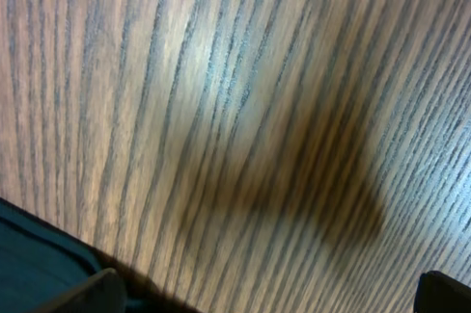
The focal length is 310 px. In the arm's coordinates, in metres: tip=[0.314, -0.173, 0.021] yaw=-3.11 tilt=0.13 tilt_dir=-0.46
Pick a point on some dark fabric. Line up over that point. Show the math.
Dark fabric: at (27, 261)
Going straight down, the gripper lands at: (279, 234)
Gap right in the image ≈ -0.118 m
Gap up in the image ≈ -0.024 m
Image right, in the arm's axes = (cos(yaw), sin(yaw)) = (cos(-3.11), sin(-3.11)) = (-1.000, -0.032)
Image up, in the arm's axes = (-sin(yaw), cos(yaw)) = (0.032, -1.000)
Move = gap right × image right + gap up × image up = -0.118 × (-1.000, -0.032) + (-0.024) × (0.032, -1.000) = (0.117, 0.028) m
New position = tip + move = (0.314, -0.173) + (0.117, 0.028) = (0.431, -0.145) m
Distance to move = √(0.117² + 0.028²) = 0.120 m
Already lined up (within 0.02 m)? 0.120 ≥ 0.02, so no
